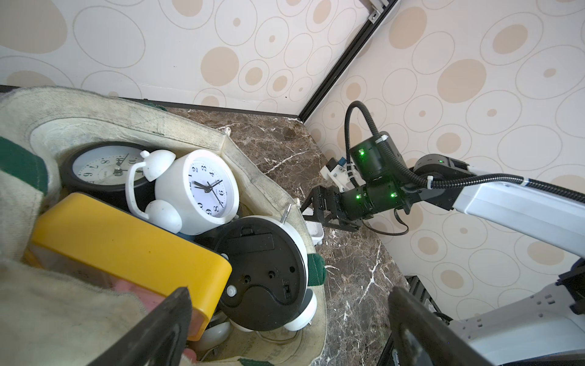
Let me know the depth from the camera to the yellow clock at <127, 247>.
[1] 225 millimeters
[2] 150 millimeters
2
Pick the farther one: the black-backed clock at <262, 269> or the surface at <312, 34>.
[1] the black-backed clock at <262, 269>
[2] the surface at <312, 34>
2
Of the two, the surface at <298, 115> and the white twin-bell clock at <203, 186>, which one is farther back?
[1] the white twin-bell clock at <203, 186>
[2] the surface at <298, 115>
2
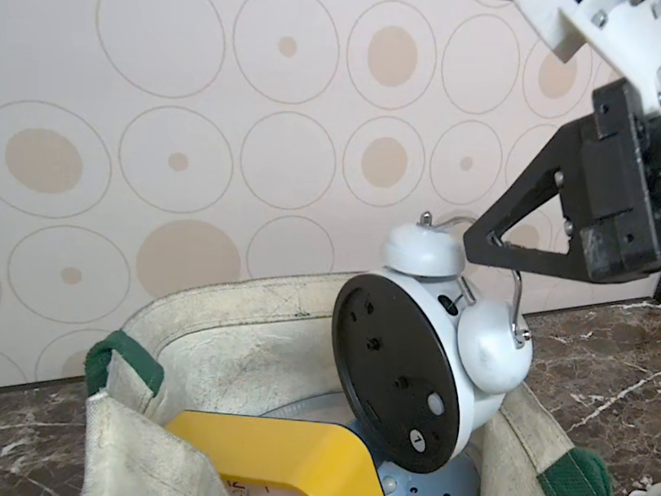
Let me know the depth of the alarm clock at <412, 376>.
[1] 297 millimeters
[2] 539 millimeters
1
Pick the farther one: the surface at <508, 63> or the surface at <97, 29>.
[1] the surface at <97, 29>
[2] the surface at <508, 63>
2
